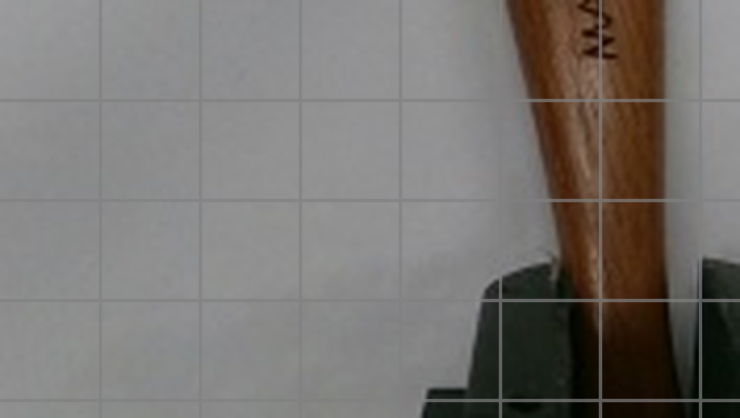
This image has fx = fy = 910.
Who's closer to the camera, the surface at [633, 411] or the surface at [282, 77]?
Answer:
the surface at [633, 411]
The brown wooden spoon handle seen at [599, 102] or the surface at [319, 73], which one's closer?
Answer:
the brown wooden spoon handle seen at [599, 102]
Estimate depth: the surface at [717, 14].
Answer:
0.113 m
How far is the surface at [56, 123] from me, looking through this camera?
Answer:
0.124 m
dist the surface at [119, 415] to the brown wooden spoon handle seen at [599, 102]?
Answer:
0.071 m
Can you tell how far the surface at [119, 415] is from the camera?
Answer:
0.119 m
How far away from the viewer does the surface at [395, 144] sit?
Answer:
0.117 m
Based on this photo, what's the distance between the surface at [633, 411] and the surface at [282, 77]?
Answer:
0.062 m
